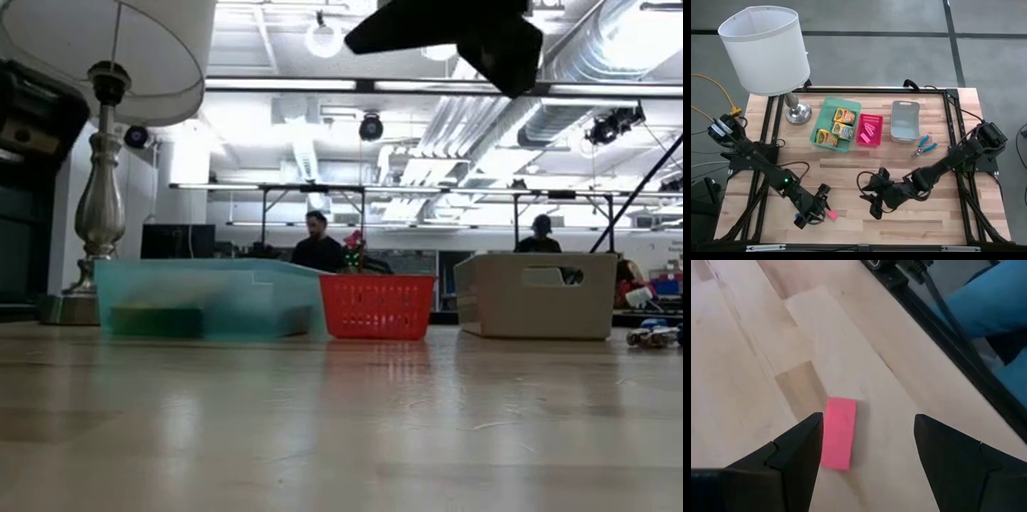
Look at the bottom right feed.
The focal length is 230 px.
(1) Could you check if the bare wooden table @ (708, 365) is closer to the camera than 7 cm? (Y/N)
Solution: N.
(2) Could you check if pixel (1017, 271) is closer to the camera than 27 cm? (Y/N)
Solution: N.
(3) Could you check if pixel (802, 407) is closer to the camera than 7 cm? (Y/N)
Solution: N.
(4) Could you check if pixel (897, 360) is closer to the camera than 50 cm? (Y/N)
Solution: Y.
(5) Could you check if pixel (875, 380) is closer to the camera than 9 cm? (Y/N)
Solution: N.
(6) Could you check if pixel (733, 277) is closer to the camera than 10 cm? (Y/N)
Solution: N.
